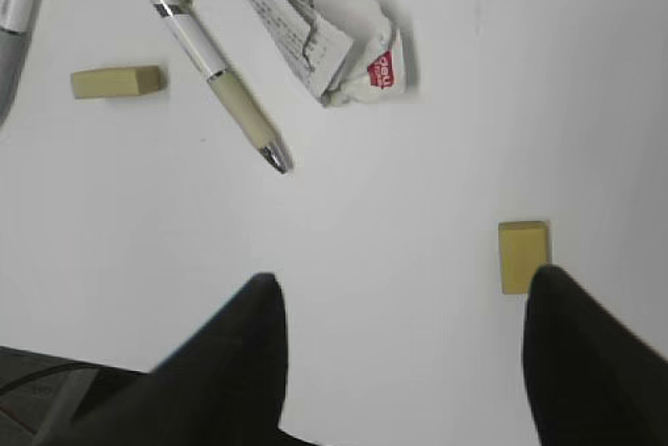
The yellow eraser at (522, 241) sits toward which compass direction, east or west, if this photo was taken with the camera level and looking south?
A: west B: east
A
With the gripper at the image centre, which of its sides is less likely to bump the yellow eraser, right or left?
A: right B: left
B
